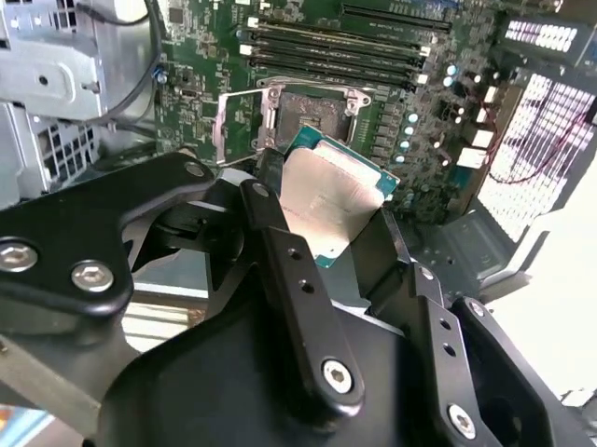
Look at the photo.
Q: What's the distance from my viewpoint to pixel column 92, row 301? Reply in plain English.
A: Estimated at 5.8 cm.
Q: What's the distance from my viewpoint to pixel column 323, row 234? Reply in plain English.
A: It's 15.6 cm away.
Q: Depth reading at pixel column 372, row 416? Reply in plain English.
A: It's about 6.6 cm away.
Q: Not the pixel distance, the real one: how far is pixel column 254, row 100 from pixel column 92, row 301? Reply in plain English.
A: Estimated: 30.2 cm.
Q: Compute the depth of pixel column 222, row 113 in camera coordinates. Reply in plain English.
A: Pixel column 222, row 113 sits about 28.6 cm away.
